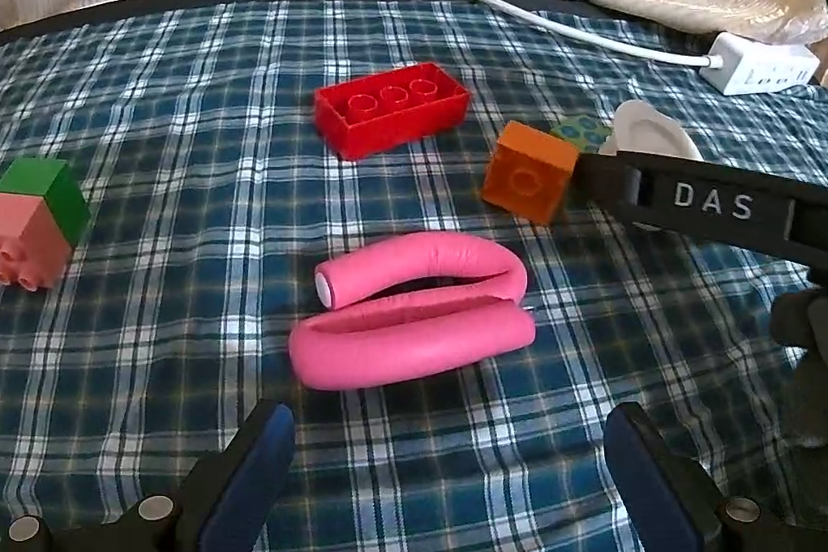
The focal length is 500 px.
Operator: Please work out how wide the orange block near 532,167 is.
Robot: 3 centimeters
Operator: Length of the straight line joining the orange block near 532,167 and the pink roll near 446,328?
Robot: 8 centimeters
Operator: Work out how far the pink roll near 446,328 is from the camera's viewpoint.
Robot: 14 centimeters
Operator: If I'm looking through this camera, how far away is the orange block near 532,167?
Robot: 19 centimeters
